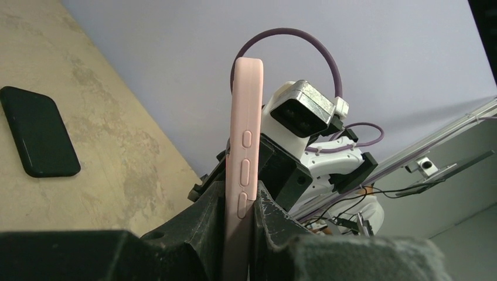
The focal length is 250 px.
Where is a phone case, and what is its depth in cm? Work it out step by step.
Location: (44, 144)
Endpoints: (14, 139), (63, 123)
Size in pixels = sqrt((63 - 14)^2 + (139 - 123)^2) = 52 px
Physical size ≈ 7.6 cm
Depth = focal length * physical size / size in pixels = 250 * 7.6 / 52 = 36.5 cm
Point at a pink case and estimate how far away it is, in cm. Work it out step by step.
Location: (242, 158)
Endpoints: (226, 168), (257, 170)
Size in pixels = sqrt((257 - 226)^2 + (170 - 168)^2) = 31 px
Physical size ≈ 1.2 cm
Depth = focal length * physical size / size in pixels = 250 * 1.2 / 31 = 9.7 cm
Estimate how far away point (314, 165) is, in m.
0.408
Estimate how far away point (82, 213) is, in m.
0.373
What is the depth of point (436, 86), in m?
0.752
